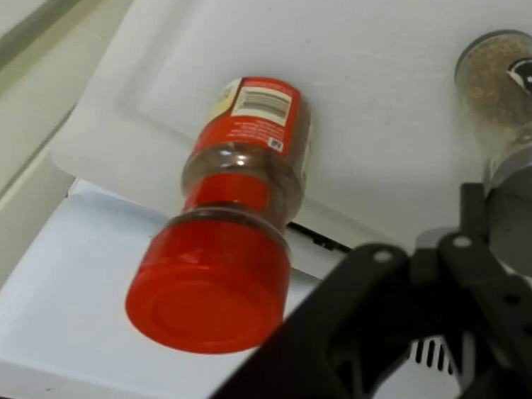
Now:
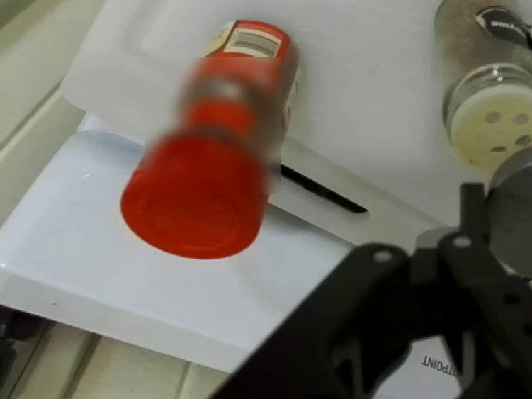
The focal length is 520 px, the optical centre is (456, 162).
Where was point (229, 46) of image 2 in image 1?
[236, 109]
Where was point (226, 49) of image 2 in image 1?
[233, 112]
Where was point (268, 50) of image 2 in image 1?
[278, 110]
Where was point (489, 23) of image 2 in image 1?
[526, 80]
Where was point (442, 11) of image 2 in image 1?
[465, 62]
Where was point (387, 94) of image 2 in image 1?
[404, 145]
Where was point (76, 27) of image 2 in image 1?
[65, 77]
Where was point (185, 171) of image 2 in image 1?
[199, 264]
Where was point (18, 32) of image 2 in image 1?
[3, 87]
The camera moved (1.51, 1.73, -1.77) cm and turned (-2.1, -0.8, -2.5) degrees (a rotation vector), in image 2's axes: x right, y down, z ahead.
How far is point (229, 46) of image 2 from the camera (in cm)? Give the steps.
In image 1: (236, 109)
Lens distortion: small
Corrected for the turn = (236, 109) rotated by (2.1, 0.8, 2.5) degrees = (246, 81)
Parallax in y = 81 − 46 = 35 px
Pixels from centre = 81 − 162 = -81 px
Depth = (focal length × move down − pixels from centre × move ahead) ÷ parallax = (520 × 1.73 − (-81) × (-1.77)) ÷ 35 = (899.6 − 143.37) ÷ 35 = 756.23 ÷ 35 = 21.6 cm
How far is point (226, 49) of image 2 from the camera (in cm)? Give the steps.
In image 1: (233, 112)
Lens distortion: small
Corrected for the turn = (233, 112) rotated by (2.1, 0.8, 2.5) degrees = (243, 84)
Parallax in y = 84 − 49 = 35 px
Pixels from centre = 84 − 162 = -78 px
Depth = (focal length × move down − pixels from centre × move ahead) ÷ parallax = (520 × 1.73 − (-78) × (-1.77)) ÷ 35 = (899.6 − 138.06) ÷ 35 = 761.54 ÷ 35 = 21.8 cm
